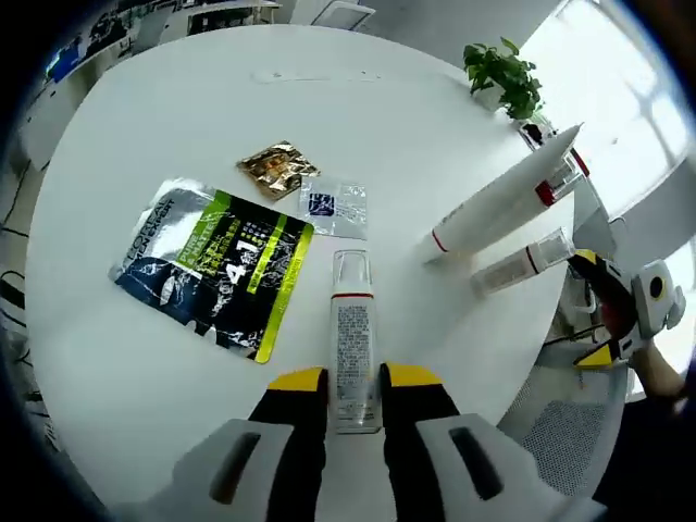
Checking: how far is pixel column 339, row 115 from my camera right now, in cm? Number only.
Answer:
27.6
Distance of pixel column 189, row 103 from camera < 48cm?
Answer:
yep
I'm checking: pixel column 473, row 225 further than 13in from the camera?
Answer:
nope
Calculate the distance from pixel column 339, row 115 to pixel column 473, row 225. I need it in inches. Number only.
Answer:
9.4
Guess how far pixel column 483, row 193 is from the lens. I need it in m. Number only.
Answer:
0.140
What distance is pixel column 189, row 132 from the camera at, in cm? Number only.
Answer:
18.9
